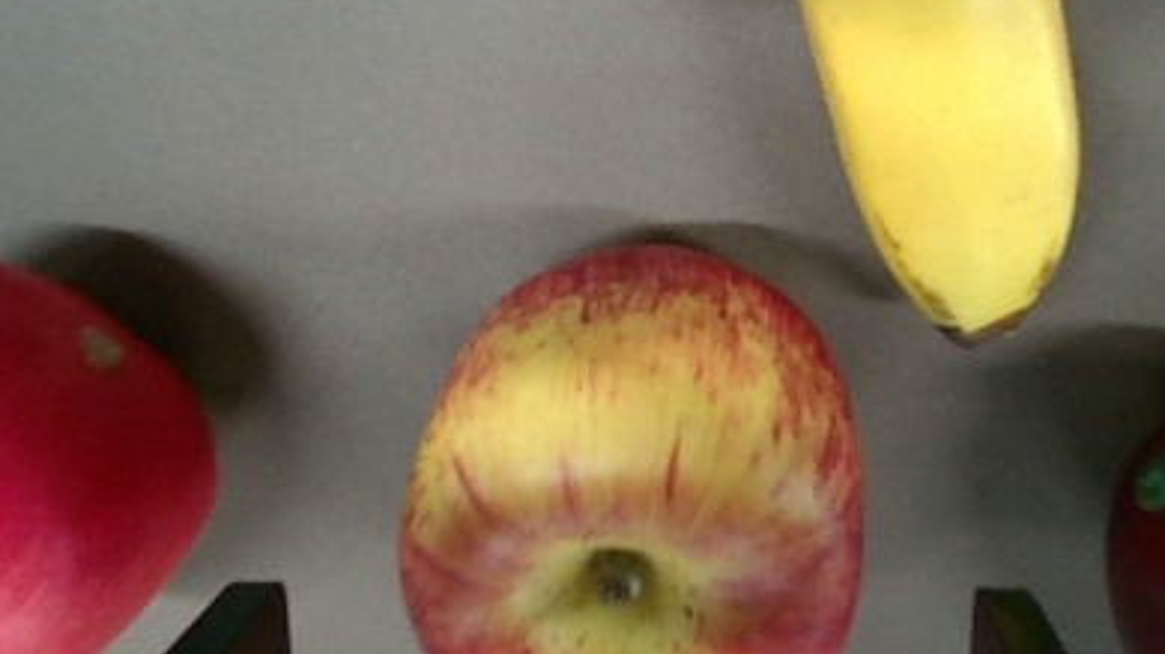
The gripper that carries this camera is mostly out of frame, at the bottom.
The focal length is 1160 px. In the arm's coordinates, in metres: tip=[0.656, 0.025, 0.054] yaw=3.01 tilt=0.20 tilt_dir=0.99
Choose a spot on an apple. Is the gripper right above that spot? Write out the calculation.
Apple: at (637, 491)
Going straight down, the gripper lands at: (629, 650)
Error right in the picture ≈ 0.003 m
Error up in the picture ≈ 0.029 m
Picture right, in the arm's axes = (cos(yaw), sin(yaw)) = (cos(3.01), sin(3.01)) = (-0.991, 0.131)
Picture up, in the arm's axes = (-sin(yaw), cos(yaw)) = (-0.131, -0.991)
Move = error right · picture right + error up · picture up = 0.003 · (-0.991, 0.131) + 0.029 · (-0.131, -0.991) = (-0.007, -0.028) m
Goal = tip + move = (0.656, 0.025) + (-0.007, -0.028) = (0.649, -0.003) m
Length of the move = √((-0.007)² + (-0.028)²) = 0.029 m
Lined up (within 0.02 m)? 0.029 ≥ 0.02, so no
